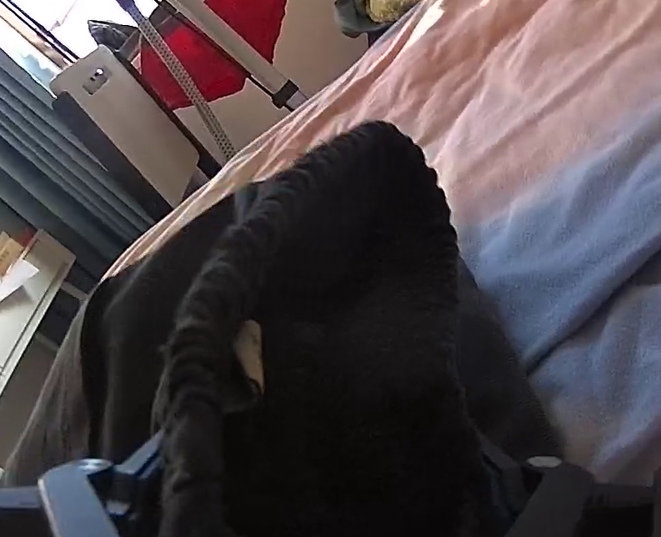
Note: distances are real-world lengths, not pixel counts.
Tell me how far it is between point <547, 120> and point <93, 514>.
32.0 centimeters
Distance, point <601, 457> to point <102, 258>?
201.6 centimeters
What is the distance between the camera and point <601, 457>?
17.4 centimeters
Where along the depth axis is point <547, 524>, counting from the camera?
7.5 centimeters
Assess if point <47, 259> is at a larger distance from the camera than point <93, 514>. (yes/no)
yes
